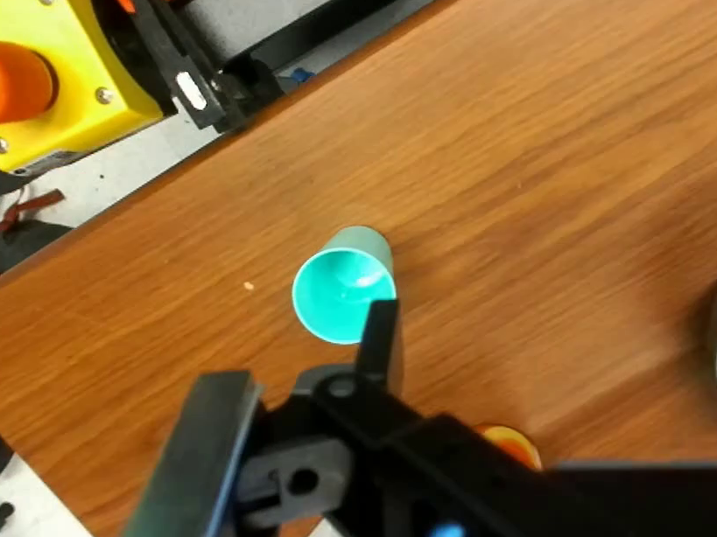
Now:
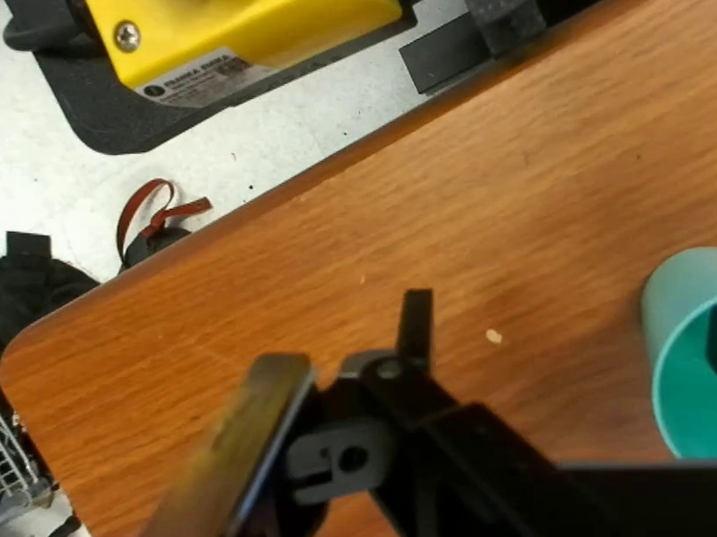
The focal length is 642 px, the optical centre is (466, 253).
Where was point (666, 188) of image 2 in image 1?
[329, 196]
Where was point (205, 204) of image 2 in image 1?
[57, 195]
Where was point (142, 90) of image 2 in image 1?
[13, 172]
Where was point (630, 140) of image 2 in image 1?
[305, 172]
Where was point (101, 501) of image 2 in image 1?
[12, 420]
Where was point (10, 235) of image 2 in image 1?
out of view
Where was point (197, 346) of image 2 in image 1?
[65, 312]
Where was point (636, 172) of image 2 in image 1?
[311, 189]
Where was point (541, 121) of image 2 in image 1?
[255, 165]
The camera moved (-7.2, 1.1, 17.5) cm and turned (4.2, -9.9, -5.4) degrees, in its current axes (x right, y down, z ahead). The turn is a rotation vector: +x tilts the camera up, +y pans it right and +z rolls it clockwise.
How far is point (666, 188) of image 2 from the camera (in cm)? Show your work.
In image 1: (329, 196)
Lens distortion: small
Without the rotation = (329, 196) rotated by (-4.2, 9.9, 5.4) degrees = (446, 237)
Parallax in x = 446 - 666 = -220 px
Pixels from centre = 446 - 466 = -20 px
Depth = (focal length · move right - pixels from centre · move ahead) / parallax = (642 · (-7.2) - (-20) · 17.5) / (-220) = (-4622.4 - (-350)) / (-220) = -4272.4 / (-220) = 19.4 cm
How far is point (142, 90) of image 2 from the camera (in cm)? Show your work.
In image 1: (13, 172)
Lens distortion: small
Without the rotation = (13, 172) rotated by (-4.2, 9.9, 5.4) degrees = (171, 192)
Parallax in y = 192 - 90 = 102 px
Pixels from centre = 192 - 253 = -61 px
Depth = (focal length · move down - pixels from centre · move ahead) / parallax = (642 · 1.1 - (-61) · 17.5) / 102 = (706.2 - (-1067.5)) / 102 = 1773.7 / 102 = 17.4 cm
